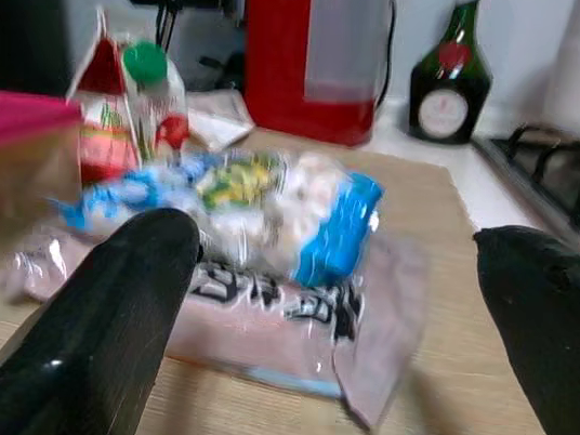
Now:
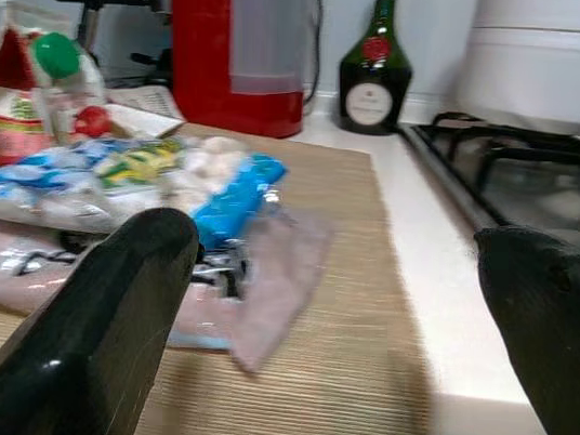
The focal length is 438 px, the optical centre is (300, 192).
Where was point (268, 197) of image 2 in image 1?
[373, 225]
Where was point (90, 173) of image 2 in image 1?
[193, 193]
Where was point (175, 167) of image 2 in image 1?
[274, 186]
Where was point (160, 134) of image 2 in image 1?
[233, 141]
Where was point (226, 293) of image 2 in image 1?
[335, 332]
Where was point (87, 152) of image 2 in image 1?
[186, 168]
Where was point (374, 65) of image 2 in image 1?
[451, 73]
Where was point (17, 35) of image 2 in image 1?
[110, 44]
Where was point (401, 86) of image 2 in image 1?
[480, 95]
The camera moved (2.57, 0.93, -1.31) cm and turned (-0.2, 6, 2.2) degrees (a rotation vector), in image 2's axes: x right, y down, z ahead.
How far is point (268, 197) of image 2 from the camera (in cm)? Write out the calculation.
In image 1: (373, 225)
Lens distortion: small
With the camera's turn undone = (373, 225) rotated by (0.2, -6, -2.2) degrees = (328, 221)
Disparity in x = 328 - 268 = 60 px
Pixels from centre = 328 - 300 = 28 px
Depth = (focal length * move right - pixels from centre * move ahead) / disparity = (438 * 2.57 - 28 * (-1.31)) / 60 = (1125.66 - (-36.68)) / 60 = 1162.34 / 60 = 19.4 cm
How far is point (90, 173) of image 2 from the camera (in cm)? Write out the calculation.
In image 1: (193, 193)
Lens distortion: small
With the camera's turn undone = (193, 193) rotated by (0.2, -6, -2.2) degrees = (143, 197)
Disparity in x = 143 - 90 = 53 px
Pixels from centre = 143 - 300 = -157 px
Depth = (focal length * move right - pixels from centre * move ahead) / disparity = (438 * 2.57 - (-157) * (-1.31)) / 53 = (1125.66 - 205.67) / 53 = 919.99 / 53 = 17.4 cm
